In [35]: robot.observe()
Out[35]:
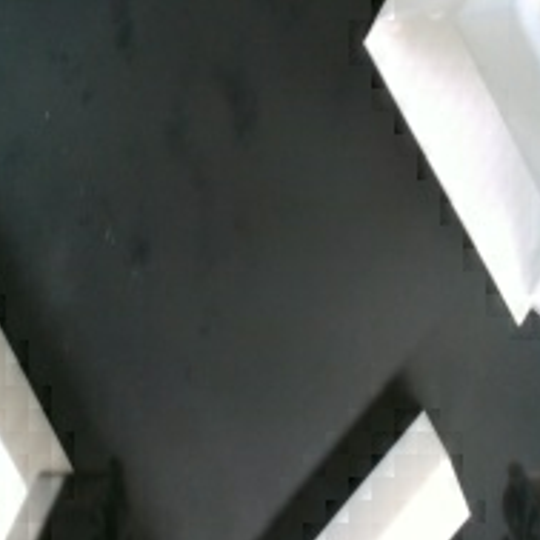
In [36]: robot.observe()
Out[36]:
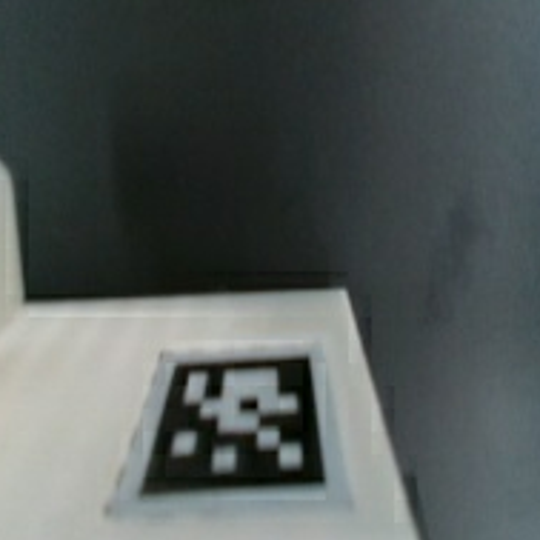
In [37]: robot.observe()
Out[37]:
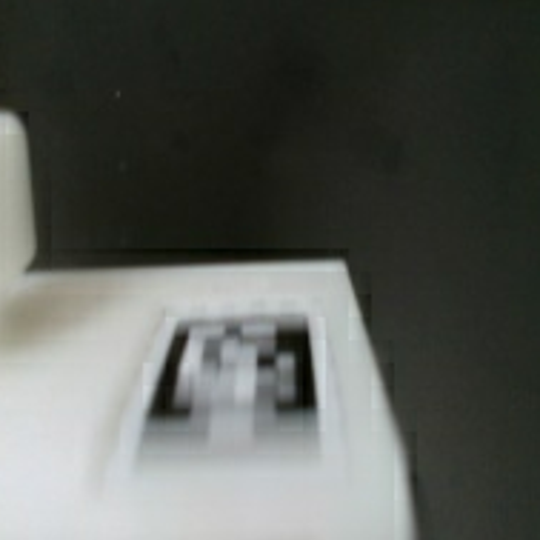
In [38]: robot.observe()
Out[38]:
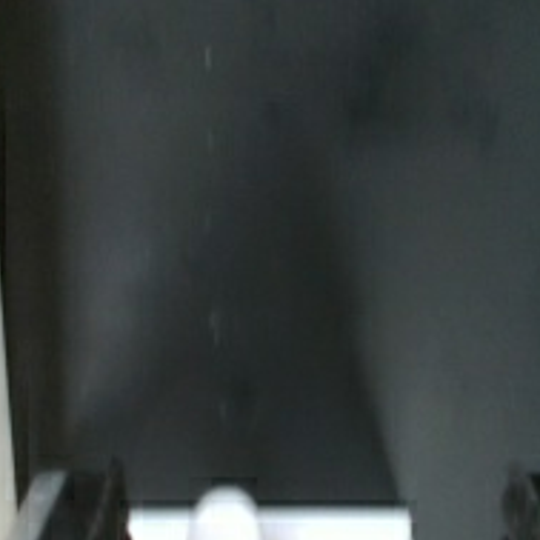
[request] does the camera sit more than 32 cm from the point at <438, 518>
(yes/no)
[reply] No.
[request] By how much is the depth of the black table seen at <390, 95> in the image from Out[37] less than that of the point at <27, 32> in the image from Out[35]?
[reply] 7.7 cm.
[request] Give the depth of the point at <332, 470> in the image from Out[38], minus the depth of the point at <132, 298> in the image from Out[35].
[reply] -7.8 cm.
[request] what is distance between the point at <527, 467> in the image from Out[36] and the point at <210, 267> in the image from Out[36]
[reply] 6.7 cm.
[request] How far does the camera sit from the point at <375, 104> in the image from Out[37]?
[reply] 12.4 cm.
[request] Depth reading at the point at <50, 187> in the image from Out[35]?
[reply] 21.0 cm.
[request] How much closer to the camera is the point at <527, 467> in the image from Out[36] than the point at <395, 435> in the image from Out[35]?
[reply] 14.4 cm.
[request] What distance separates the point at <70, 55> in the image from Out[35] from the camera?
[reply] 20.3 cm.
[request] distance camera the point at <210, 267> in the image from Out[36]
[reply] 8.4 cm.
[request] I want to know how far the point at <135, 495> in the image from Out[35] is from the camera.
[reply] 23.1 cm.
